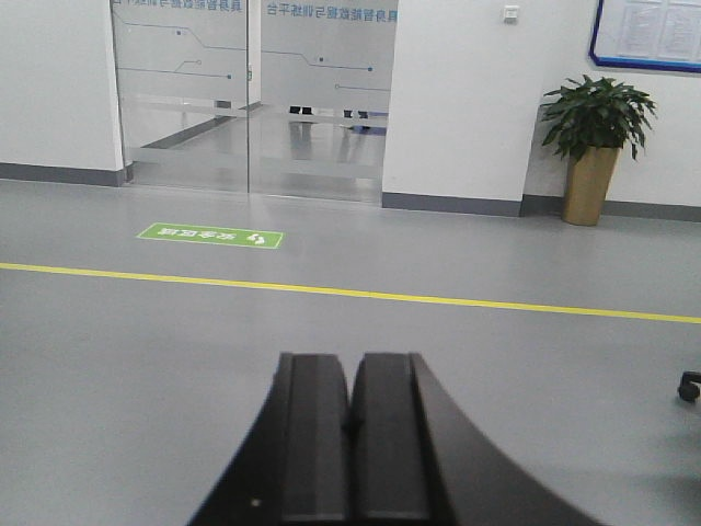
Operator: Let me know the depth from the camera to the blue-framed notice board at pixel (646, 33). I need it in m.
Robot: 3.36 meters
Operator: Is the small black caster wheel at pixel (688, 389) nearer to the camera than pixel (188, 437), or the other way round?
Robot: pixel (188, 437)
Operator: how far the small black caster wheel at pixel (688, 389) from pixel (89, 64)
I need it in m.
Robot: 3.59 meters
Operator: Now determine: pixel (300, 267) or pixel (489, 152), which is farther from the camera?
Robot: pixel (489, 152)
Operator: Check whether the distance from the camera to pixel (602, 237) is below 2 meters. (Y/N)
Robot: N
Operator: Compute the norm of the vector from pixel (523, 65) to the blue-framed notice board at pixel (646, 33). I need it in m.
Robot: 0.83 meters
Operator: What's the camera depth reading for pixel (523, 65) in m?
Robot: 3.27 meters
